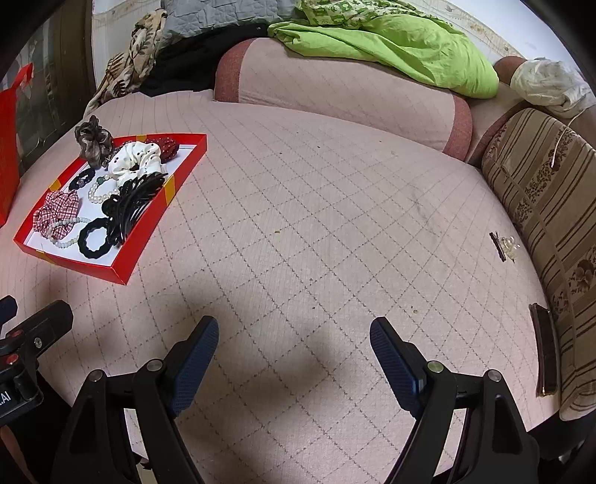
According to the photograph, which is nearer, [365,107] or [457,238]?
[457,238]

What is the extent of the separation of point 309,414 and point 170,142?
0.38 m

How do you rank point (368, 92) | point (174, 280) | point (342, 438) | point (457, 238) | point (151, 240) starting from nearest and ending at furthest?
point (342, 438) < point (174, 280) < point (151, 240) < point (457, 238) < point (368, 92)

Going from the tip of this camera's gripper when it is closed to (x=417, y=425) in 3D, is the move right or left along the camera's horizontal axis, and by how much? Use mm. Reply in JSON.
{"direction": "right", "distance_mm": 34}

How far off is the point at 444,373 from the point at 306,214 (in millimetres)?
231

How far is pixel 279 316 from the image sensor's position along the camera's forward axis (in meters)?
0.19

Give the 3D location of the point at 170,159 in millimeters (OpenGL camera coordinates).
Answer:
(-194, 153, -297)

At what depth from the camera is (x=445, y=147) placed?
0.52 metres

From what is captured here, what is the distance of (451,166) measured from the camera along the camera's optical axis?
46.1cm

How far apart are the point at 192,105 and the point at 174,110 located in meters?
0.05

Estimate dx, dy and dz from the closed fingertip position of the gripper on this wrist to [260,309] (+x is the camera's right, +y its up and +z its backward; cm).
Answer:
(-2.9, -0.7, -6.0)

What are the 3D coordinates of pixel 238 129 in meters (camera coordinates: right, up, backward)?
(-0.108, 0.249, -0.388)

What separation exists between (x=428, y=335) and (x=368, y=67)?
2.109ft

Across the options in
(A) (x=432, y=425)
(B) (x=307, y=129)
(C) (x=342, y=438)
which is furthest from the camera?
(B) (x=307, y=129)

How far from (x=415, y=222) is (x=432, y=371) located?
0.898 ft

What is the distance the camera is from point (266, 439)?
0.421ft

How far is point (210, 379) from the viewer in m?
0.15

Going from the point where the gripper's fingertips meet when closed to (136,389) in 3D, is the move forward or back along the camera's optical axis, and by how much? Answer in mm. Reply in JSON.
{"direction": "back", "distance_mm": 77}

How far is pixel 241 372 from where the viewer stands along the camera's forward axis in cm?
15.5

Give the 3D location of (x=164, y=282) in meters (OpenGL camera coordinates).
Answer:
(-0.120, -0.024, -0.187)

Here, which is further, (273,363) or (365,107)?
(365,107)

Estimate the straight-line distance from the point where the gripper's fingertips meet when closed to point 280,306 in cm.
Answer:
6.6

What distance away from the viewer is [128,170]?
22.8 cm

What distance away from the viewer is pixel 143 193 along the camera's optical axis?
207 millimetres

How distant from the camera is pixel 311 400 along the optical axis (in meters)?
0.15

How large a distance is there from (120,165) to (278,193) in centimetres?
21.8

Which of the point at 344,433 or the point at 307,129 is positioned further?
the point at 307,129
